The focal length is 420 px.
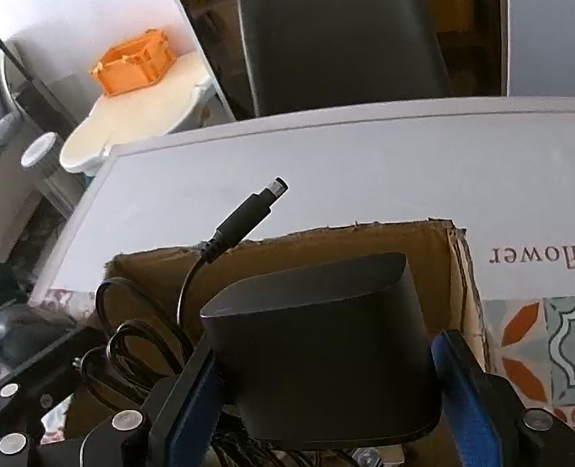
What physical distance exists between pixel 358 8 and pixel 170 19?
3.281 feet

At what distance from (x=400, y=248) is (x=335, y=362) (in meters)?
0.151

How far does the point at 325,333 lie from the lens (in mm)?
95

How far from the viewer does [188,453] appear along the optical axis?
0.260 ft

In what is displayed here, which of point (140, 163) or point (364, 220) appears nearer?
point (364, 220)

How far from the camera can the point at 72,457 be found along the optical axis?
0.070 meters

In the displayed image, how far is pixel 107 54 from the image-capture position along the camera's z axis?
58.60 inches

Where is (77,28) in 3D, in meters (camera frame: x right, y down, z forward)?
(-0.943, -0.885, 1.507)

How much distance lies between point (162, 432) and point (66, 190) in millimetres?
1686

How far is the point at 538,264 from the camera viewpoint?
1.096ft

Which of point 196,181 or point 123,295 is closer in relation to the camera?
point 123,295

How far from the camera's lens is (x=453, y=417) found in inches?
3.57

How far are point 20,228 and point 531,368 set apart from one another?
217.6 centimetres

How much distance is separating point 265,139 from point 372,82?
0.351 meters

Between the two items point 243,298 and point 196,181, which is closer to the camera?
point 243,298

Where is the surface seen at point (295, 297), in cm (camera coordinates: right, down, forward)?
(0.2, 1.5, 10.1)

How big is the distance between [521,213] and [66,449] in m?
0.417

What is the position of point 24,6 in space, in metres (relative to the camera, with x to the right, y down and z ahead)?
(-1.246, -1.024, 1.431)

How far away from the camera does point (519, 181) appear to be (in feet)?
1.294

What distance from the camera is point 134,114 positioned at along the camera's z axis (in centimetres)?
133.8

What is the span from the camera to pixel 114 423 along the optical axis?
0.248ft

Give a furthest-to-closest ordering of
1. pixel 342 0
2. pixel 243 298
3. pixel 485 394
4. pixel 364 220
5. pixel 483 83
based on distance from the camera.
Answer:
pixel 483 83
pixel 342 0
pixel 364 220
pixel 243 298
pixel 485 394

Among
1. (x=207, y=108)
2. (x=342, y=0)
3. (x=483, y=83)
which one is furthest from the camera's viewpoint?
(x=207, y=108)
